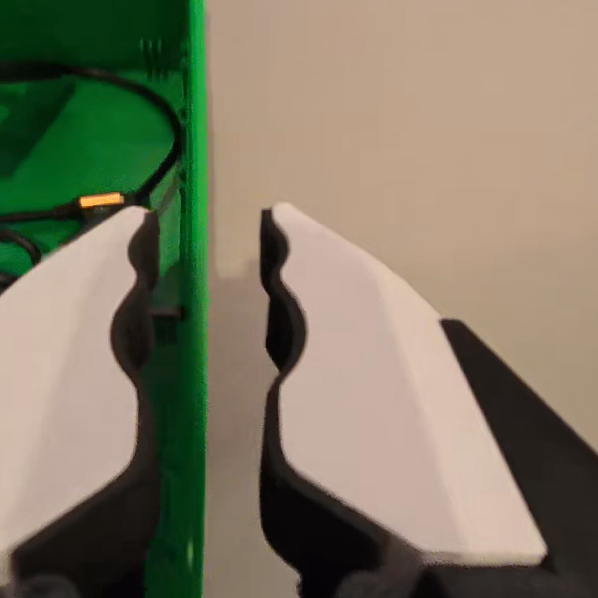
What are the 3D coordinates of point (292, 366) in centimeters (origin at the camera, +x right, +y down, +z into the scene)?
(-0.2, 0.9, 9.0)

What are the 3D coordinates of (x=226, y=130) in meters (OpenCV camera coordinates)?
(-0.037, -0.081, 0.289)

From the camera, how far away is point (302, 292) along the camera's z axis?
10.3 centimetres

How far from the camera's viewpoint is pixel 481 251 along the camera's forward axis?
290 millimetres

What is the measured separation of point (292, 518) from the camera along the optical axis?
7.4cm

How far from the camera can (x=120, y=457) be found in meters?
0.07

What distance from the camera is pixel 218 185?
0.928 ft

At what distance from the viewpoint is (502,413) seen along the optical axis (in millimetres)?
86

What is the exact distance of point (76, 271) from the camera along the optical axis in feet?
0.34

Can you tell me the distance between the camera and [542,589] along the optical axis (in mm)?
67

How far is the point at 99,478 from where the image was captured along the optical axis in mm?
70
